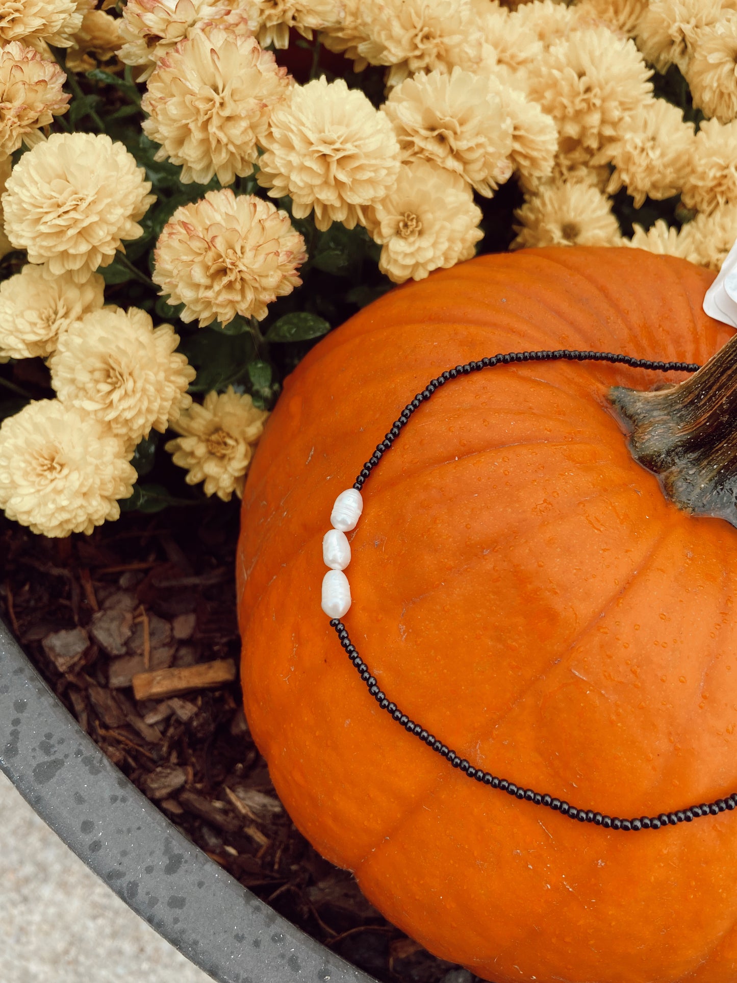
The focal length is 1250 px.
Relative to the camera, the black seed bead strand at x=421, y=729 sits at a depth of 29.5 cm.
Straight-line distance, the wood chip at x=183, y=679 to the black seed bead strand at x=421, y=729: 11.1 cm.
From one end to the other, the wood chip at x=183, y=679 is roughly 3.2 cm.
